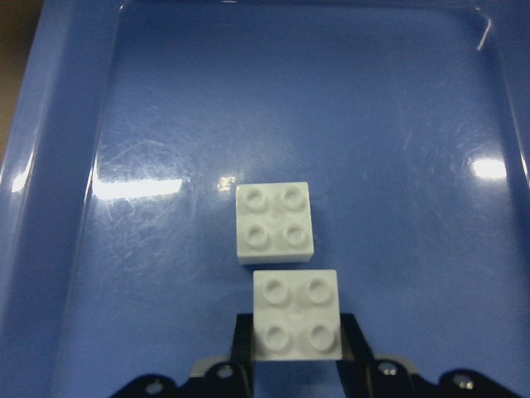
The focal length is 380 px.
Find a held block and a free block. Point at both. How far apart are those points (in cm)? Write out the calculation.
Held block: at (296, 315), depth: about 14.4 cm
Free block: at (274, 223), depth: about 16.0 cm
Offset in the image plane: about 3.4 cm
Depth offset = 16.0 - 14.4 = 1.6 cm
Straight-line distance = sqrt(offset in the image plane^2 + depth offset^2) = sqrt(3.4^2 + 1.6^2) = 3.8 cm
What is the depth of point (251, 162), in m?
0.192
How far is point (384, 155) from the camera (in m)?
0.194
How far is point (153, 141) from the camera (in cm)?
19.5
